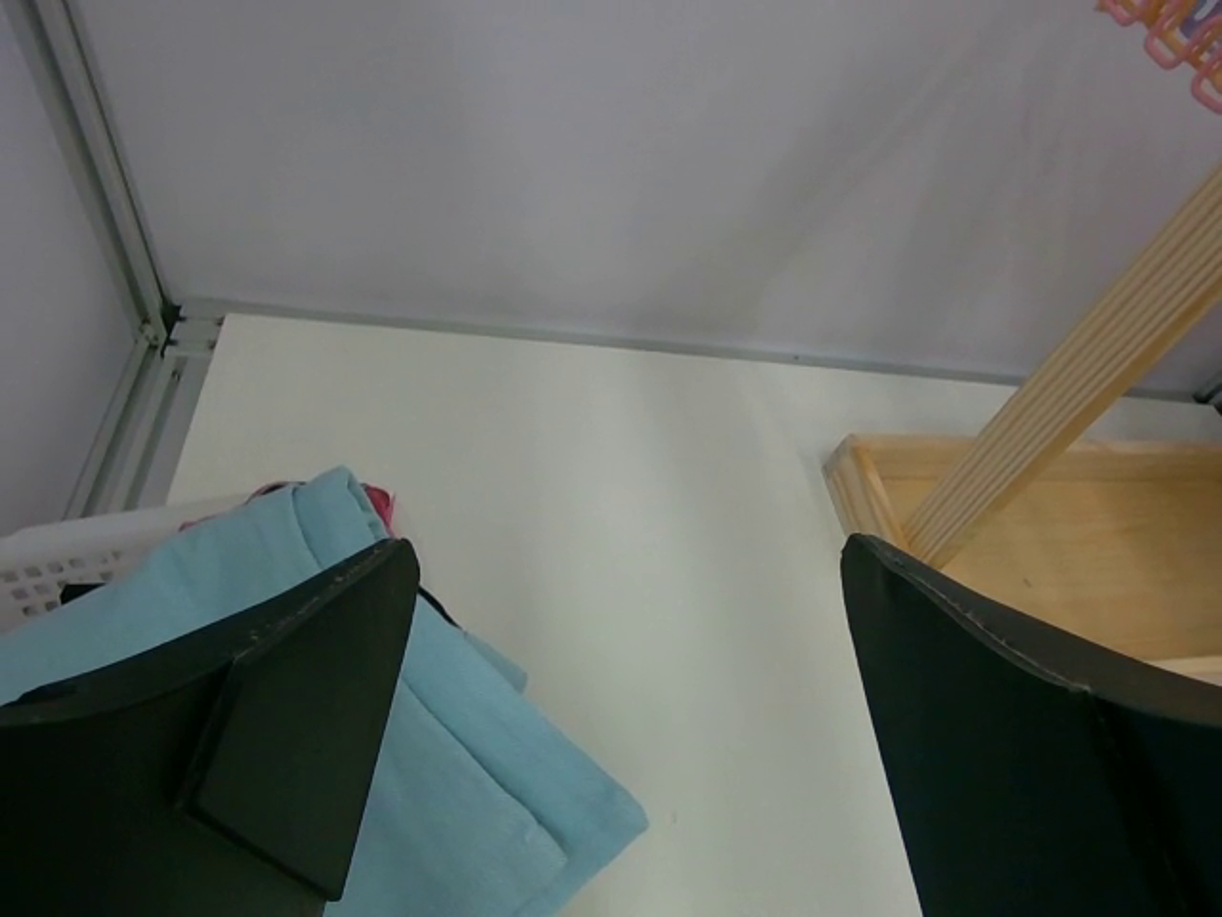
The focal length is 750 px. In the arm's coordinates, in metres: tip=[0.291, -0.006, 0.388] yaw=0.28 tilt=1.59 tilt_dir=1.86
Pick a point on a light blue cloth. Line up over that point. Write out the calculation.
Light blue cloth: at (480, 784)
Going straight down, the gripper lands at: (526, 828)
Gap right in the picture ≈ -0.021 m
Gap up in the picture ≈ 0.014 m
Picture right, in the arm's axes = (cos(yaw), sin(yaw)) = (cos(0.28), sin(0.28)) = (0.961, 0.276)
Picture up, in the arm's axes = (-sin(yaw), cos(yaw)) = (-0.276, 0.961)
Move = gap right · picture right + gap up · picture up = -0.021 · (0.961, 0.276) + 0.014 · (-0.276, 0.961) = (-0.024, 0.008) m
New position = tip + move = (0.291, -0.006) + (-0.024, 0.008) = (0.267, 0.002) m
Distance to move = √((-0.024)² + 0.008²) = 0.025 m
Lined up to begin with (within 0.02 m)? 0.025 ≥ 0.02, so no
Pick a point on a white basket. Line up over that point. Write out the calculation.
White basket: at (60, 566)
Going straight down, the gripper lands at: (526, 828)
Gap right in the picture ≈ -0.262 m
Gap up in the picture ≈ 0.137 m
Picture right, in the arm's axes = (cos(yaw), sin(yaw)) = (cos(0.28), sin(0.28)) = (0.961, 0.276)
Picture up, in the arm's axes = (-sin(yaw), cos(yaw)) = (-0.276, 0.961)
Move = gap right · picture right + gap up · picture up = -0.262 · (0.961, 0.276) + 0.137 · (-0.276, 0.961) = (-0.290, 0.059) m
New position = tip + move = (0.291, -0.006) + (-0.290, 0.059) = (0.001, 0.053) m
Distance to move = √((-0.290)² + 0.059²) = 0.296 m
Lined up to begin with (within 0.02 m)? 0.296 ≥ 0.02, so no
